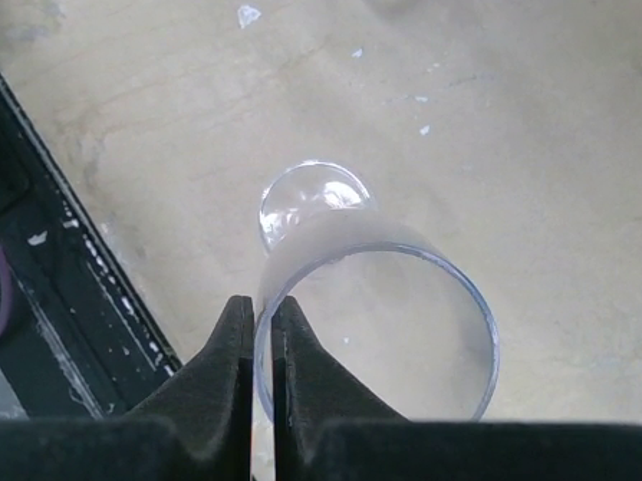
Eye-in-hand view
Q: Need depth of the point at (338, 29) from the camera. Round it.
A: Approx. 44 cm
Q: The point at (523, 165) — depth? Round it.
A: Approx. 42 cm
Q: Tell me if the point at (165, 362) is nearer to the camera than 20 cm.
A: No
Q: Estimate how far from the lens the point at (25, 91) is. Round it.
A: Approx. 46 cm
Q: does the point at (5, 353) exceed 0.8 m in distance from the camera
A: No
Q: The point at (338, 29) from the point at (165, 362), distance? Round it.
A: Approx. 26 cm
